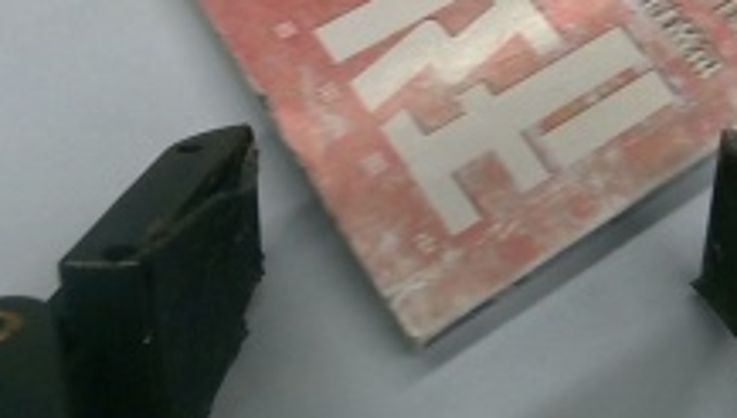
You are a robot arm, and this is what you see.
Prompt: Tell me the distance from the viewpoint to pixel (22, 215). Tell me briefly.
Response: Close to 11.4 centimeters.

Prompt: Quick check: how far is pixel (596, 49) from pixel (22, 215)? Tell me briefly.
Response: Estimated: 8.8 centimeters.

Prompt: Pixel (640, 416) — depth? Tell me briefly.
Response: That's 9.9 centimeters.

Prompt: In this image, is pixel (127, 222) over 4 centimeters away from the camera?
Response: yes

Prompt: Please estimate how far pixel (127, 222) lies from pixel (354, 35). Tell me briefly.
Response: The distance is about 5.7 centimeters.

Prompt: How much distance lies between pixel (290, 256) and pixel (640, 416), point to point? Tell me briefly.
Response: 5.3 centimeters

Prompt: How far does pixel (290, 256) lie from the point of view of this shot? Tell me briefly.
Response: About 10.9 centimeters.

